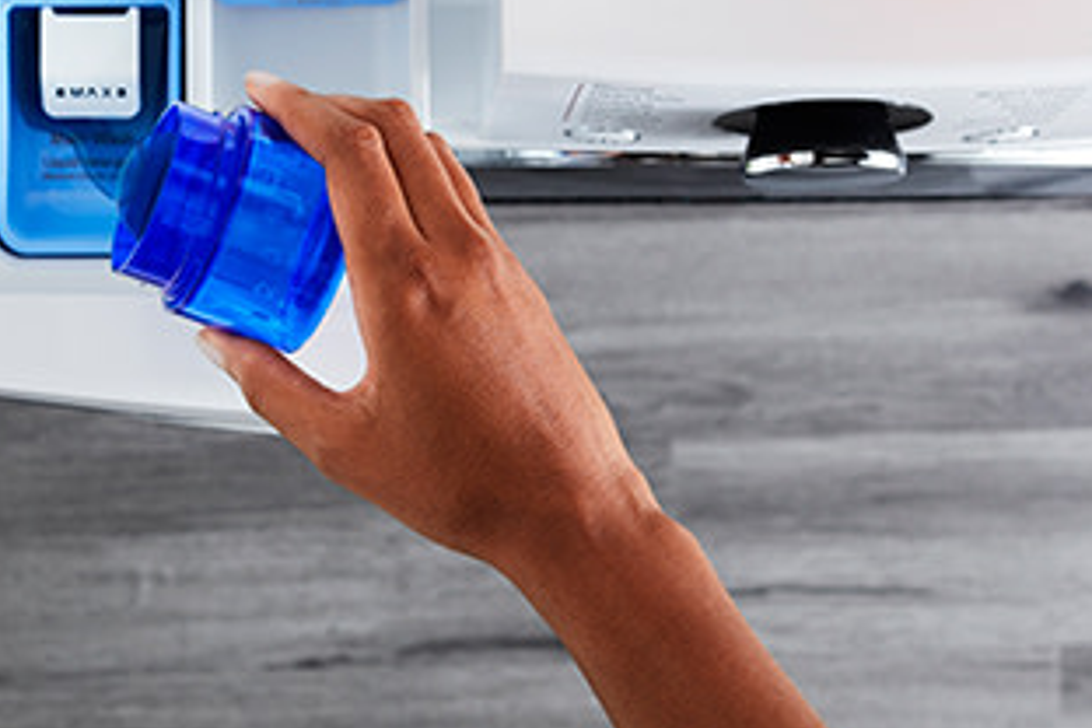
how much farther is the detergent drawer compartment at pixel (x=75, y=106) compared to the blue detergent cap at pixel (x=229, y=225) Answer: around 0.086 metres
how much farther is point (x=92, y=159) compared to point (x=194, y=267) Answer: around 0.087 metres
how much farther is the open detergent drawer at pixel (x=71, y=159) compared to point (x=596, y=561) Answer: around 0.120 metres
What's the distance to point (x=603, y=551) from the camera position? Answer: around 0.524 metres
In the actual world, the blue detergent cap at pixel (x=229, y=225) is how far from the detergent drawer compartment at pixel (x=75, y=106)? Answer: around 0.111 metres
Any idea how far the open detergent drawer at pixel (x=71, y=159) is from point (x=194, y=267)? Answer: around 0.105 metres
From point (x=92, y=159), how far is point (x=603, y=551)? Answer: around 0.228 metres
